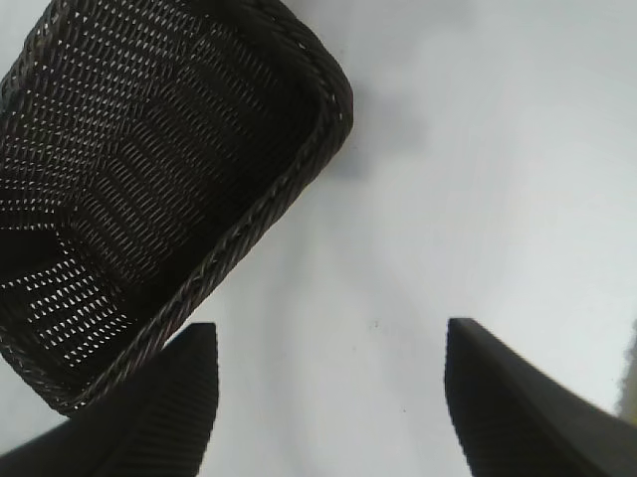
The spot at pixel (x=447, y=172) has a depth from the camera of 354 millimetres.
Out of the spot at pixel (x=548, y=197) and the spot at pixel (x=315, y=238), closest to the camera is the spot at pixel (x=548, y=197).
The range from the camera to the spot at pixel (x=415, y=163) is 359 millimetres.
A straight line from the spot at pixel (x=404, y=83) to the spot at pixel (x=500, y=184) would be 96 millimetres long.
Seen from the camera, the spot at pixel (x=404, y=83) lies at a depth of 358 millimetres.
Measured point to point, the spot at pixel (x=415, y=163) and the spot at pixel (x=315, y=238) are 93 millimetres apart.
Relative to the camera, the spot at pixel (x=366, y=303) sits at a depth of 376 millimetres.
